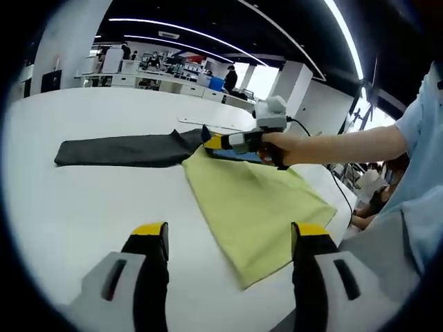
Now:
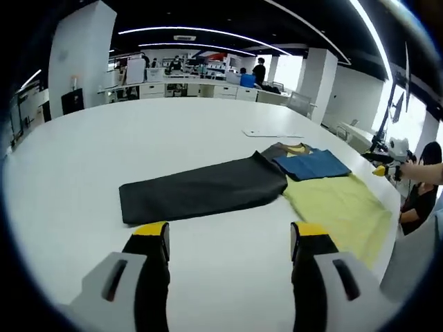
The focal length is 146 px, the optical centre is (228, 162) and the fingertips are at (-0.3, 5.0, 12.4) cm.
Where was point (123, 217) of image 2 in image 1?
[56, 160]
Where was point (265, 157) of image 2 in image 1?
[181, 135]
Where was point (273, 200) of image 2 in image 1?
[171, 166]
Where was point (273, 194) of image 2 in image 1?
[171, 161]
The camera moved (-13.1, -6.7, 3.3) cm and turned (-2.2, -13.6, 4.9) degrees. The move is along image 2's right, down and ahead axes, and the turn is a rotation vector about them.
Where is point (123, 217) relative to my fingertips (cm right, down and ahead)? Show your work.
Match in image 1: (56, 160)
Lens distortion: too large to triangulate
Estimated depth ~ 16.6 cm
Right of the camera ~ -15.7 cm
Down from the camera ~ 8.2 cm
From the fingertips = (right, down, depth) - fingertips = (-15.7, 8.2, 16.6) - (-0.3, 5.0, 12.4) = (-15.4, 3.2, 4.2) cm
Between the fingers? no
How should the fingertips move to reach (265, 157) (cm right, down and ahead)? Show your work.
Match in image 1: (181, 135)
Lens distortion: small
Without the rotation = (181, 135) rotated by (2.2, 13.6, -4.9) degrees = (215, 133)
Parallax in x = 215 - 265 = -50 px
Pixels from centre = 215 - 228 = -13 px
Depth = (focal length * move right - pixels from centre * move ahead) / parallax = (146 * (-13.1) - (-13) * 3.3) / (-50) = (-1912.6 - (-42.9)) / (-50) = -1869.7 / (-50) = 37.4 cm
Right of the camera ~ 9.7 cm
Down from the camera ~ -1.3 cm
From the fingertips = (right, down, depth) - fingertips = (9.7, -1.3, 37.4) - (-0.3, 5.0, 12.4) = (10.0, -6.3, 25.0) cm
Between the fingers? no
